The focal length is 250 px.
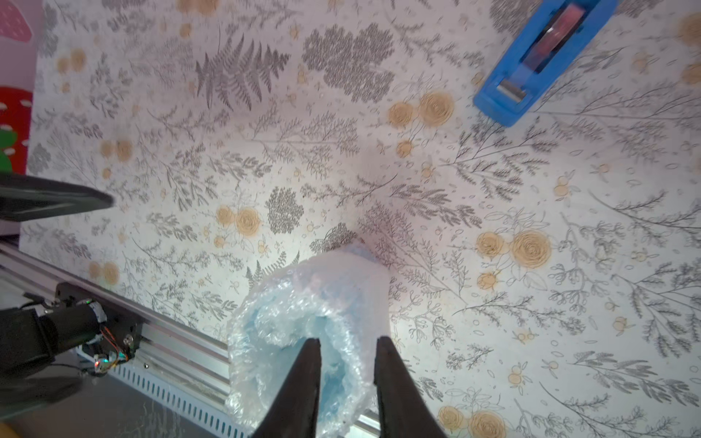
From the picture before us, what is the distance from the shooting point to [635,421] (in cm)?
25.5

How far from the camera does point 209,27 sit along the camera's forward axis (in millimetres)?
362

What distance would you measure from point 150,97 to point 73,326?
356 millimetres

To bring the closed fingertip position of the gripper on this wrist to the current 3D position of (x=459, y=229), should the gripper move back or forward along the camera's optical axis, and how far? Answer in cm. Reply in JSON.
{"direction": "forward", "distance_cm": 19.4}

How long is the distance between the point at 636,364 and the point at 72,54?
2.956 ft

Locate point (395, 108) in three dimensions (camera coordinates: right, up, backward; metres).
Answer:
(0.061, 0.121, -0.302)

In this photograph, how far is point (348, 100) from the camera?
0.32 m

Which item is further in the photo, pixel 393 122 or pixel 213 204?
pixel 213 204

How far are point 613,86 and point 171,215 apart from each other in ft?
1.91

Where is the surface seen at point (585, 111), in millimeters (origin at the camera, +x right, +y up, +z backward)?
(251, 101, -256)

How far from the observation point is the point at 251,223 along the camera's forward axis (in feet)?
1.17

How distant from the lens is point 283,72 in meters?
0.34

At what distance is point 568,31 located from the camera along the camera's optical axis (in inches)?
8.39

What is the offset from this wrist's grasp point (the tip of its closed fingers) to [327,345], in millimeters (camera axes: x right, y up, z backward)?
(-12, -23, -55)

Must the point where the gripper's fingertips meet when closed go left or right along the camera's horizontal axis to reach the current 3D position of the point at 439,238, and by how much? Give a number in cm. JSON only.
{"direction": "right", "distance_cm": 11.1}

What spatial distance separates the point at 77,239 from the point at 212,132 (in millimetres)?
335

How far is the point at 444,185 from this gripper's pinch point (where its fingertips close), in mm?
243

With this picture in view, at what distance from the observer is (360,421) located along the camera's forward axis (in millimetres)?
322

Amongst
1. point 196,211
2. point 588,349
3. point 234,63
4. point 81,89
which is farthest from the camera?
point 81,89

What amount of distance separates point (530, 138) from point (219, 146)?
40.1 cm

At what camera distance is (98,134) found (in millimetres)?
422

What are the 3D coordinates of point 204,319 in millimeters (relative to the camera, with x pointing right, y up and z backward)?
(-220, -151, -381)

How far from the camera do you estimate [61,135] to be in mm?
445

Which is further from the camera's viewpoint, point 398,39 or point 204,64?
point 204,64

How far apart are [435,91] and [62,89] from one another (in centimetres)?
63.9

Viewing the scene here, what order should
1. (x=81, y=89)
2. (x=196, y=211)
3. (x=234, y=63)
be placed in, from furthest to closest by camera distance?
(x=81, y=89), (x=196, y=211), (x=234, y=63)

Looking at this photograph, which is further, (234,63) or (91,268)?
(91,268)
